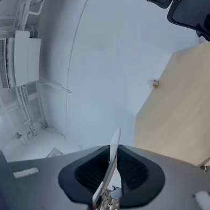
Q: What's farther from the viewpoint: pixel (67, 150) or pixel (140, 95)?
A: Pixel (67, 150)
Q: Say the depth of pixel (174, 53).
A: 63 cm
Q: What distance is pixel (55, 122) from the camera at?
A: 251 cm
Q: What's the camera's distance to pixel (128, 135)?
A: 149 cm
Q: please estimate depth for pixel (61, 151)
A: 238 cm
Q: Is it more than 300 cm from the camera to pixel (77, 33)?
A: No
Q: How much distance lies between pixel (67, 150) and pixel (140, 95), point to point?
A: 280 cm
